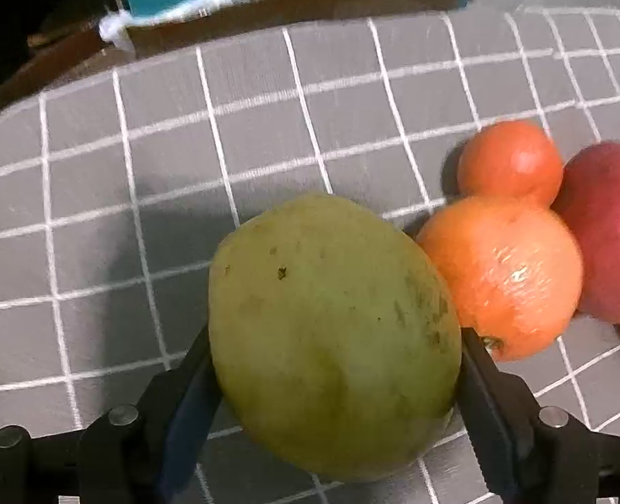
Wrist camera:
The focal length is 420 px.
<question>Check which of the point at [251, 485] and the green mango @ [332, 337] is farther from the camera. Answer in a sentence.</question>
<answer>Of the point at [251, 485] and the green mango @ [332, 337], the camera is farther from the point at [251, 485].</answer>
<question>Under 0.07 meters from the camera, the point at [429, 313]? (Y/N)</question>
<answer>N.</answer>
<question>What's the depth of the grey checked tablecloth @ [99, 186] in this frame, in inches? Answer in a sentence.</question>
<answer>Seen from the camera, the grey checked tablecloth @ [99, 186] lies at a depth of 6.5 inches.</answer>
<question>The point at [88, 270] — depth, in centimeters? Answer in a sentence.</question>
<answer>The point at [88, 270] appears at a camera distance of 15.5 centimeters.</answer>
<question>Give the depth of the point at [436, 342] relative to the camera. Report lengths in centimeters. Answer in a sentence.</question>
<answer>The camera is separated from the point at [436, 342] by 8.9 centimeters.</answer>
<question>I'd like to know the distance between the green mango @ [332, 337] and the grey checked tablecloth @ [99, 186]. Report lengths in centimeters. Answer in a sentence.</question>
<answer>Measured point to point, the green mango @ [332, 337] and the grey checked tablecloth @ [99, 186] are 13.4 centimeters apart.</answer>
